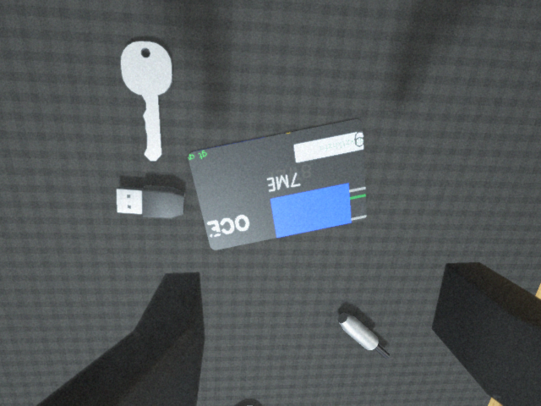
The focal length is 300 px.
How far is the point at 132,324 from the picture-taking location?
0.552ft

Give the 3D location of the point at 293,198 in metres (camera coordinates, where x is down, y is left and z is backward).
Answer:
(-0.002, -0.012, -0.158)

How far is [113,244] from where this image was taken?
15.1cm

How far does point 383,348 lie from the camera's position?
0.20 m

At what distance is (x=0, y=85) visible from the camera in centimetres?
11.9

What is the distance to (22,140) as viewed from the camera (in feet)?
0.42

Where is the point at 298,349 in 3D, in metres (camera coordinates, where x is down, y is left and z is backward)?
(0.093, -0.017, -0.193)

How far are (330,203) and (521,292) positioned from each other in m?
0.09

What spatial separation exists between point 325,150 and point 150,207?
0.09m

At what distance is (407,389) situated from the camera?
0.723ft

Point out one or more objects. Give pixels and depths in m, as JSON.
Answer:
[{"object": "plug", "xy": [361, 333], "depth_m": 0.183}, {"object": "USB stick", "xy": [151, 201], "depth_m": 0.139}, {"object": "card", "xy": [281, 183], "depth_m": 0.154}, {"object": "key", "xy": [148, 85], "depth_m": 0.127}]

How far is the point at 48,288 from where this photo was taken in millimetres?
152

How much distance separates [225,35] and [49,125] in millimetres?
89

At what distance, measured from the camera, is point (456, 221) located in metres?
0.18

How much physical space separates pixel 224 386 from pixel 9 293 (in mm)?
139
